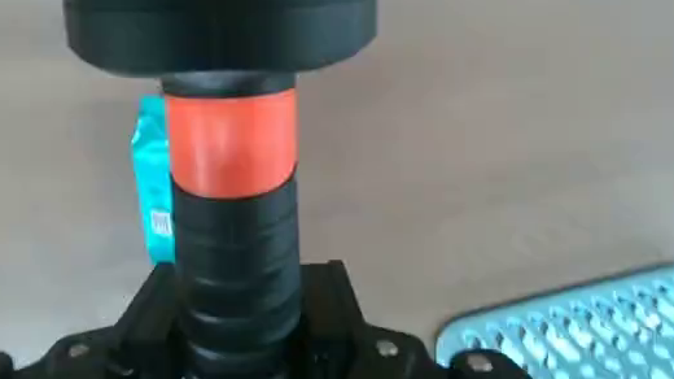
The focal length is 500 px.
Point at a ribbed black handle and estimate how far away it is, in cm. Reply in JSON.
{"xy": [236, 245], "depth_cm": 9.9}
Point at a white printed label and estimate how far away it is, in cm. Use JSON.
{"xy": [158, 220], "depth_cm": 31.8}
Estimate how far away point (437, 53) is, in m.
0.351
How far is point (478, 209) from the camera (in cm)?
40.0
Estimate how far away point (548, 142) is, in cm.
38.9
